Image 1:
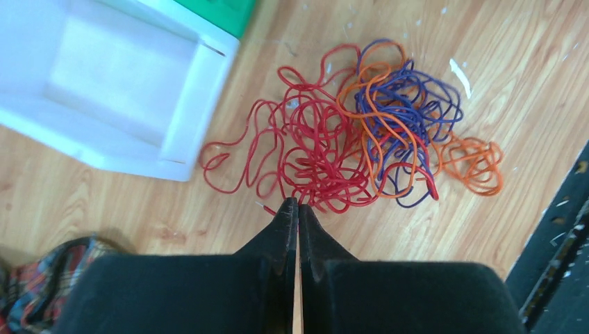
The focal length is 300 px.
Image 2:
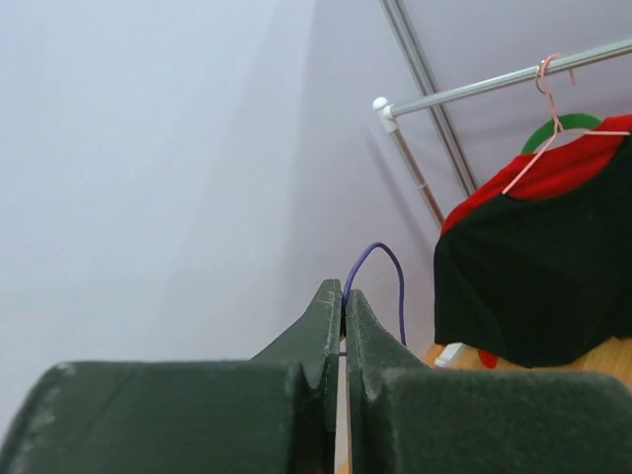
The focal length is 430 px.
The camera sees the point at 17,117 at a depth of 54.1 cm.
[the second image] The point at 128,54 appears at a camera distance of 60.5 cm.
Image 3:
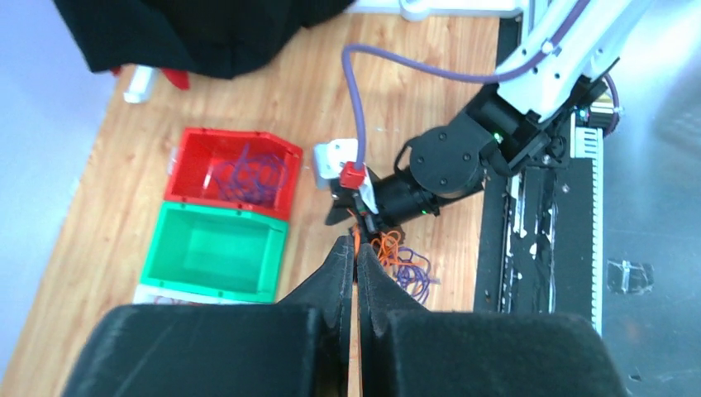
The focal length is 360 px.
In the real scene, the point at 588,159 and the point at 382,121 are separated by 32.1 cm, point to point.
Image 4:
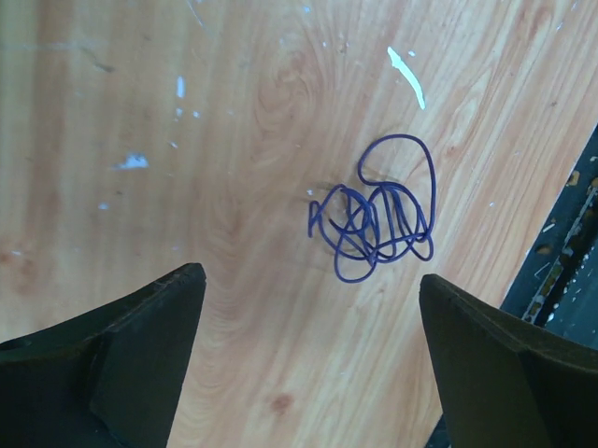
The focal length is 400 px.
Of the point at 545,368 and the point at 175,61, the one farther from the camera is the point at 175,61.
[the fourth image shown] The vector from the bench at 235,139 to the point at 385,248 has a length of 10.1 cm.
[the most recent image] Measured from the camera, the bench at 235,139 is 19.6 cm away.
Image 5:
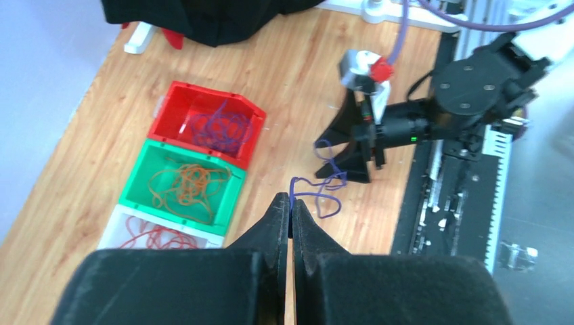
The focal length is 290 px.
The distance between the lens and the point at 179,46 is 52.0 cm.
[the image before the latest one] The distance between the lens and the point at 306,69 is 18.7 cm.
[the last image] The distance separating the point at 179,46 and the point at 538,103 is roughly 69.1 cm.
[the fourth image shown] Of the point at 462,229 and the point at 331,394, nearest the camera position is the point at 462,229.
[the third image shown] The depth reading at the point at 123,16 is 39.7 cm.
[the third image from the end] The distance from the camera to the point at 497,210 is 54.1 cm.
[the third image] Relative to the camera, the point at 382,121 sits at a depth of 59.9 cm.
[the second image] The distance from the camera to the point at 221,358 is 71.5 cm.
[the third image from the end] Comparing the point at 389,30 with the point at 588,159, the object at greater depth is the point at 389,30.
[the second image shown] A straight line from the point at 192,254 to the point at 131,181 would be 13.8 cm long.
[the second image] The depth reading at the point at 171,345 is 66.9 cm.
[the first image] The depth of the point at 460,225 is 25.3 cm.
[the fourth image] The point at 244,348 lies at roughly 24.2 cm from the camera.
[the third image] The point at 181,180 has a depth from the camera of 54.5 cm.
